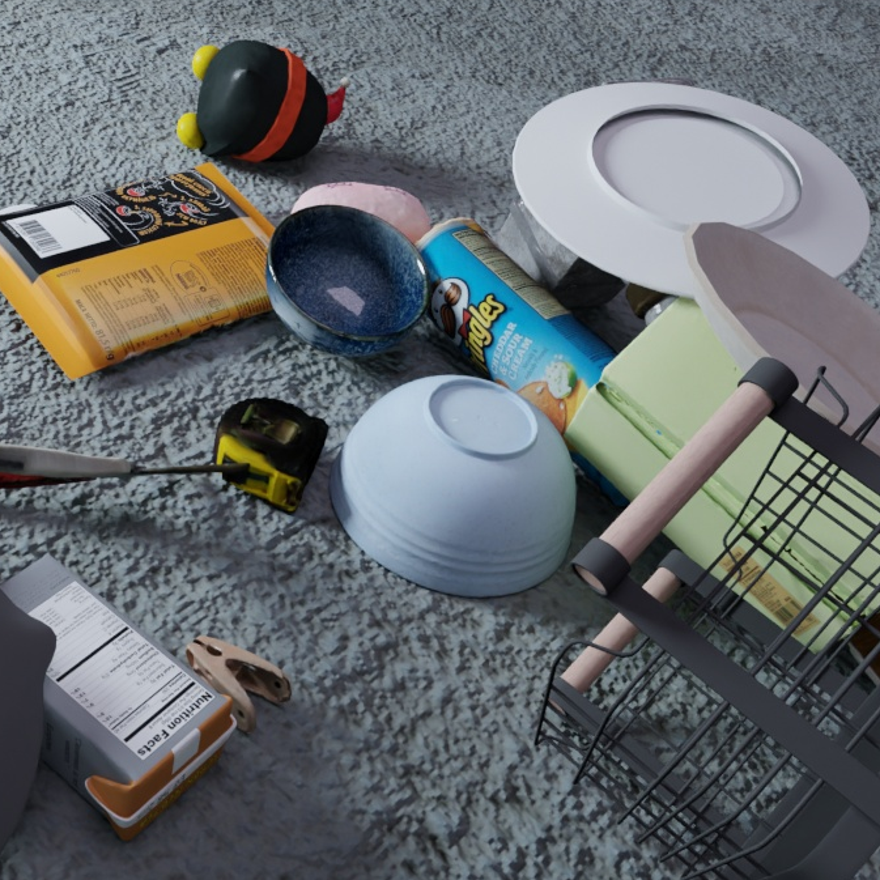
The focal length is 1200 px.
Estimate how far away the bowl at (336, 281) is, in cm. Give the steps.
Edges: (265, 279), (428, 279)
True span ≈ 11.1 cm
Span in pixels = 428 − 265 = 163 px
Distance from the camera = focal length × true span / span in pixels = 1200 × 11.1 / 163 = 81.7 cm
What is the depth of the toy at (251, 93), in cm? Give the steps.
Edges: (181, 116), (339, 116)
True span ≈ 12.9 cm
Span in pixels = 339 − 181 = 158 px
Distance from the camera = focal length × true span / span in pixels = 1200 × 12.9 / 158 = 98.0 cm
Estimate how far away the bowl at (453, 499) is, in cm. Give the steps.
Edges: (330, 485), (576, 485)
True span ≈ 14.6 cm
Span in pixels = 576 − 330 = 246 px
Distance from the camera = focal length × true span / span in pixels = 1200 × 14.6 / 246 = 71.2 cm
